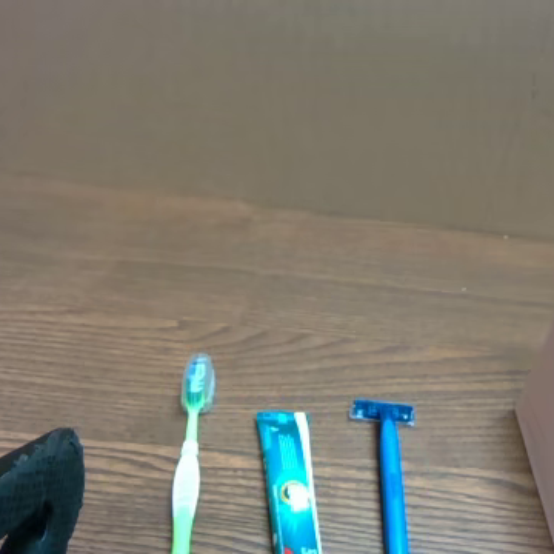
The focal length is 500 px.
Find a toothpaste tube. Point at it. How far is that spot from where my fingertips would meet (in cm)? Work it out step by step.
Where the fingertips would meet: pixel (327, 455), depth ≈ 9.5 cm
Toothpaste tube: pixel (285, 431), depth ≈ 30.0 cm
Ahead = object depth - fingertip depth = 30.0 - 9.5 = 20.5 cm
Right of the fingertips ≈ -2.8 cm
Down from the fingertips ≈ 5.8 cm
Straight-line distance = √(ahead² + right² + down²) = √(20.5² + (-2.8)² + 5.8²) = 21.5 cm
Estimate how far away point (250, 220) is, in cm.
56.9
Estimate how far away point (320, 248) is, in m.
0.533
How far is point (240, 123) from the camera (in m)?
0.558
